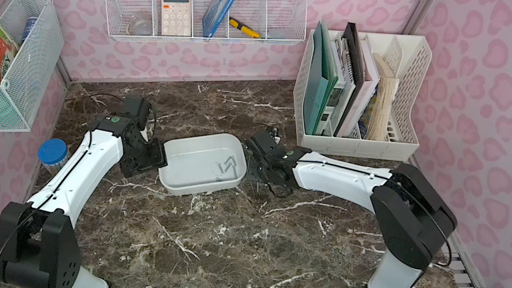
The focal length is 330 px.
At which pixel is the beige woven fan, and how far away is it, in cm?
(383, 108), 92.7 cm
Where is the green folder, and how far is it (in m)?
(320, 84), 0.816 m
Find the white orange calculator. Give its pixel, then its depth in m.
(176, 7), 0.967 m
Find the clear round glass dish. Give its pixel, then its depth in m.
(138, 26), 0.955 m
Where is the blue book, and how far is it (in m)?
(218, 14), 0.911 m
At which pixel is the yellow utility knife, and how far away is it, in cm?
(235, 23), 100.3 cm
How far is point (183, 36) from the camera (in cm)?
97.6
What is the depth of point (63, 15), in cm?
107.2
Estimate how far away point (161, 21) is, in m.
0.975
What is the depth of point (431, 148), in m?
1.023
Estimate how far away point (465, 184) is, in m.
0.894
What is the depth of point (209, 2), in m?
0.990
